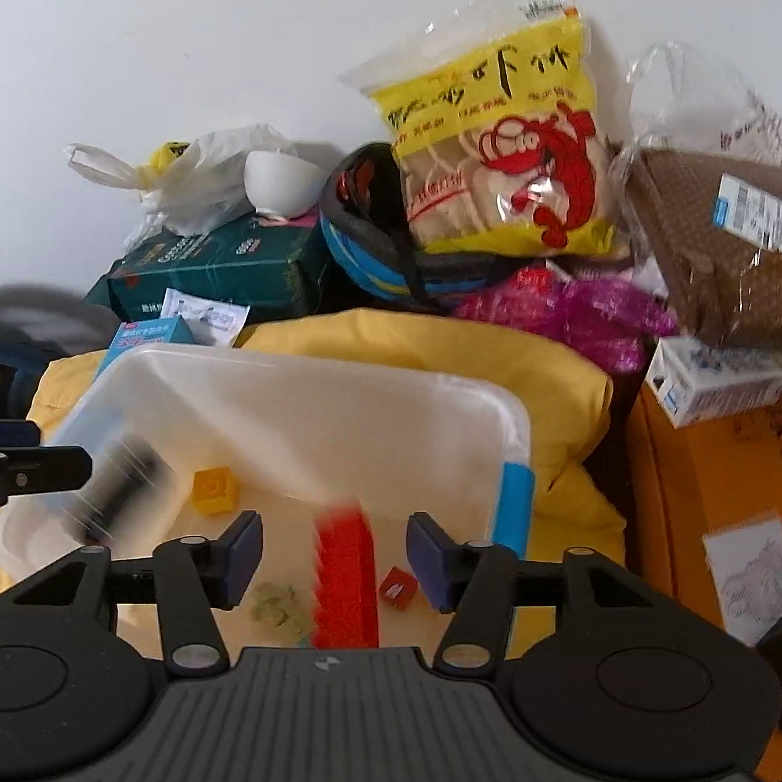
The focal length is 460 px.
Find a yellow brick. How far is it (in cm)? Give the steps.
Position in the image: (215, 489)
Endpoints: (210, 469), (219, 515)
Span in the image = sqrt((219 - 210)**2 + (515 - 469)**2) = 47 px
Real span ~ 4.0 cm
Distance from the camera = focal length * real span / span in the image = 460 * 4.0 / 47 = 39.1 cm
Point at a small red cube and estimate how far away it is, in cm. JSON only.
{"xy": [397, 589], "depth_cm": 29.9}
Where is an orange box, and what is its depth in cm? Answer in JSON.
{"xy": [723, 469], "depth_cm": 21.6}
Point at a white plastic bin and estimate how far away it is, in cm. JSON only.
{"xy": [340, 395], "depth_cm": 27.3}
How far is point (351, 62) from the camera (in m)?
0.423
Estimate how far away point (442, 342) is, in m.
0.370
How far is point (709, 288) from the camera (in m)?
0.211
